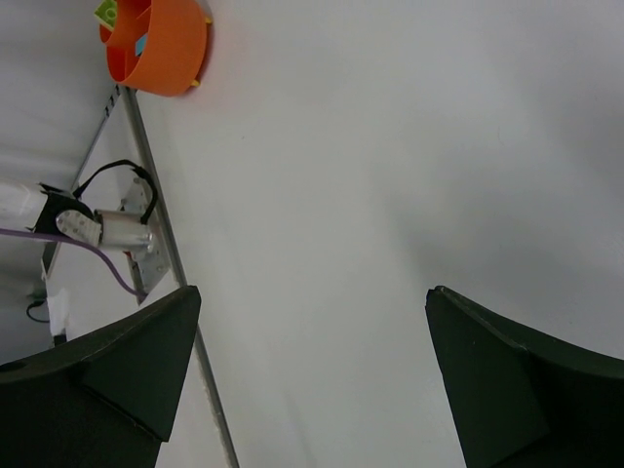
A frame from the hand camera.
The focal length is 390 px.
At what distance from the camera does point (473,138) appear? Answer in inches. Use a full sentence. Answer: The estimated depth of point (473,138) from the camera is 11.6 inches.
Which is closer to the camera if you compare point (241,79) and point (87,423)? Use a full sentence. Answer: Of point (241,79) and point (87,423), the shallower in depth is point (87,423).
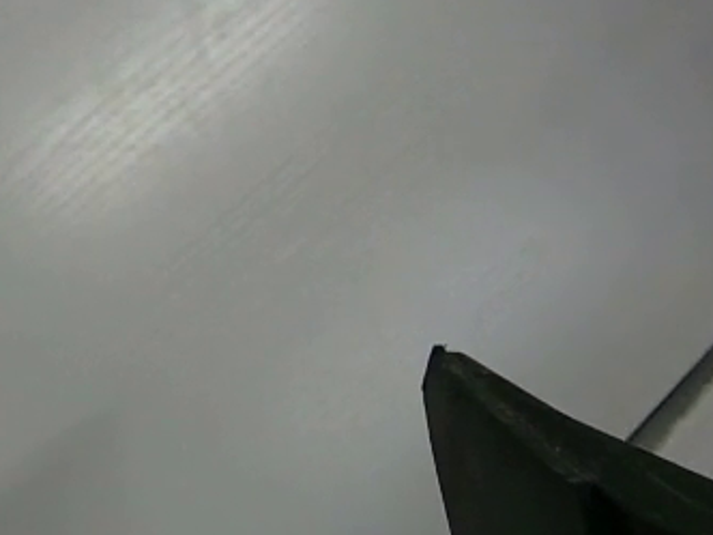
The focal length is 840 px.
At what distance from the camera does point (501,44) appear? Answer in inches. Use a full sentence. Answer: The estimated depth of point (501,44) from the camera is 17.2 inches.
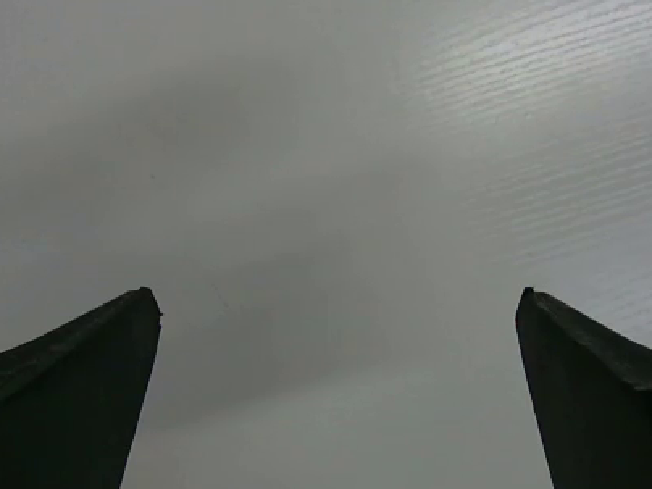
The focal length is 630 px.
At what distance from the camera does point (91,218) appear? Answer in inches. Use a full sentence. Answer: The estimated depth of point (91,218) from the camera is 11.2 inches.
